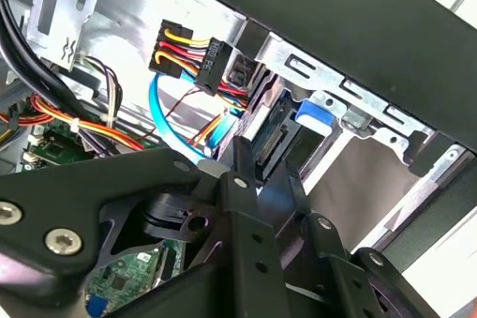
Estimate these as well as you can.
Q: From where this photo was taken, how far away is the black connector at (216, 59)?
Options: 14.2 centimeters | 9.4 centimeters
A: 14.2 centimeters
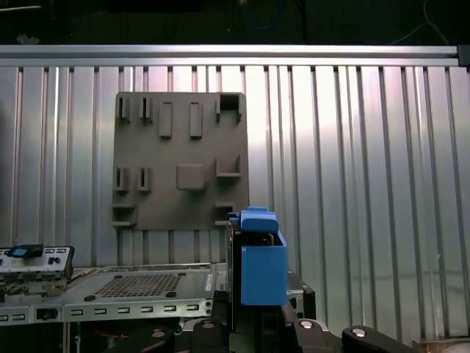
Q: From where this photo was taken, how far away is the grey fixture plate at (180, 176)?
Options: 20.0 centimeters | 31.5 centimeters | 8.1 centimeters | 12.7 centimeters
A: 31.5 centimeters
